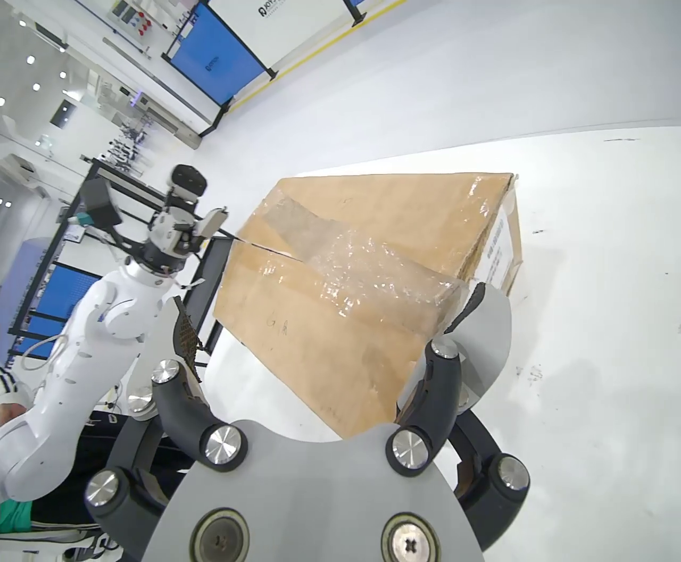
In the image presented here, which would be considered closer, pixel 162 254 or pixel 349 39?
pixel 162 254

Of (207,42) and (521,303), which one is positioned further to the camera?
(207,42)

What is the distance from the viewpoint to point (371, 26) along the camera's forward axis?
6.870ft

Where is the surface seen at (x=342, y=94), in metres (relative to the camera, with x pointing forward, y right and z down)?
(2.003, 0.188, -1.478)

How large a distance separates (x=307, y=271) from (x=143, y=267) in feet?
0.905

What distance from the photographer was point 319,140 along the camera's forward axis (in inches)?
78.83

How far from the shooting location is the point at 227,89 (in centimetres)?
389.4

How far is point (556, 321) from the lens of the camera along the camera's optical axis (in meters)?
0.250

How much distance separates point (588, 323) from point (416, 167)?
32.4 centimetres

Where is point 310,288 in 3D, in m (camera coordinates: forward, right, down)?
(0.275, -0.012, 0.013)

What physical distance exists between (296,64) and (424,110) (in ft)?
8.068

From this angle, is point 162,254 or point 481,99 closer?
point 162,254

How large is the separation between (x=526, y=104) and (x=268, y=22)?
10.152 ft

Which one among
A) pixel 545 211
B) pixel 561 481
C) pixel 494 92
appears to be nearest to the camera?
pixel 561 481

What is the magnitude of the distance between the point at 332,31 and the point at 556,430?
3580 millimetres

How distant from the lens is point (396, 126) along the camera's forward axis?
1.469 metres

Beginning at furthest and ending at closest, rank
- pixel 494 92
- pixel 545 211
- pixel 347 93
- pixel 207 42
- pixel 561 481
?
pixel 207 42 > pixel 347 93 > pixel 494 92 > pixel 545 211 > pixel 561 481

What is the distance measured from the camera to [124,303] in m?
0.401

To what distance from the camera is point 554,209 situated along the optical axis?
28.4cm

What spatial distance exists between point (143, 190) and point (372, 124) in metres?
1.371

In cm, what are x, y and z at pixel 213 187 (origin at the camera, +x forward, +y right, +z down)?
(325.8, -135.6, -114.2)

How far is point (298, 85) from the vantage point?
2.703 metres

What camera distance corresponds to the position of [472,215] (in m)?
0.189
